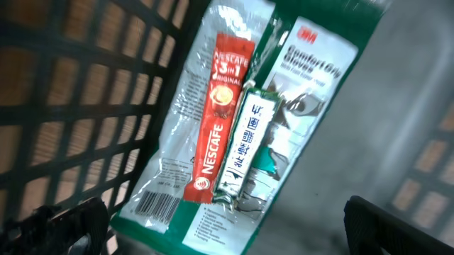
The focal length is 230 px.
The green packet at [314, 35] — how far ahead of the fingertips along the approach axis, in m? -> 0.134
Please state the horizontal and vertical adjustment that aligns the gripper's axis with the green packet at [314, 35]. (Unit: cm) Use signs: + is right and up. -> +7.3, +5.8
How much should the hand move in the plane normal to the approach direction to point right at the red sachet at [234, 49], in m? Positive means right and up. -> +0.007, +0.046
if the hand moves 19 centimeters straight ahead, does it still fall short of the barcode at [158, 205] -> No
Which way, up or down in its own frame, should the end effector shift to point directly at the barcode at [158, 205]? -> down
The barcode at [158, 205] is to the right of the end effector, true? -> No
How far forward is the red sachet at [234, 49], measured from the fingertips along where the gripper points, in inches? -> 5.3
